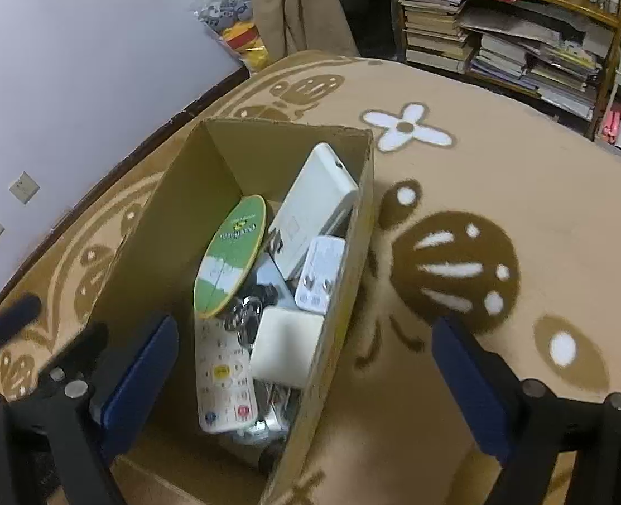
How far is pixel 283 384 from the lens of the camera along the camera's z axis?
0.688 ft

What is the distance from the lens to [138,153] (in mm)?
1118

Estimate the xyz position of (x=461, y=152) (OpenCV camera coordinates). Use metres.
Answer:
(0.162, -0.104, 0.330)

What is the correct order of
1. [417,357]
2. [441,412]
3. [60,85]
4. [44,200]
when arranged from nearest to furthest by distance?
[441,412]
[417,357]
[60,85]
[44,200]

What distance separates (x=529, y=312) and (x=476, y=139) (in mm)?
200

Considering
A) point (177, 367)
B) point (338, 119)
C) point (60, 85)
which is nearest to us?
point (177, 367)

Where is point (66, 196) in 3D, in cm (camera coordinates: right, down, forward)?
(-87.1, -18.0, 99.1)

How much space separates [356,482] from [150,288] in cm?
21.0

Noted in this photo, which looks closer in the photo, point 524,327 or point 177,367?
point 524,327

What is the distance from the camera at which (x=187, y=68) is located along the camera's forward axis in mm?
1071

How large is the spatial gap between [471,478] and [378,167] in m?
0.297

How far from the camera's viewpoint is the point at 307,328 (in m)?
0.219

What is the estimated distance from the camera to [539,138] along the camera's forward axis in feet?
1.056

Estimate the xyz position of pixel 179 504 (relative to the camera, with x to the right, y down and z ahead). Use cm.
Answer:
(-10.6, 21.4, 21.6)

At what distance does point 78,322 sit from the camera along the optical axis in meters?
0.333

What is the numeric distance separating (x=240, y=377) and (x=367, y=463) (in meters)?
0.113

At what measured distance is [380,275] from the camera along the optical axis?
28.5cm

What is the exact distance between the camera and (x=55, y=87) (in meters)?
0.769

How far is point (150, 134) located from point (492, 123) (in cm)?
116.4

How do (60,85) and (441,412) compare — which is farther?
(60,85)

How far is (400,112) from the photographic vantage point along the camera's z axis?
37.9 centimetres

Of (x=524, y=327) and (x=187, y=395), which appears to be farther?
(x=187, y=395)

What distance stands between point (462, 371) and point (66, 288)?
0.450 meters
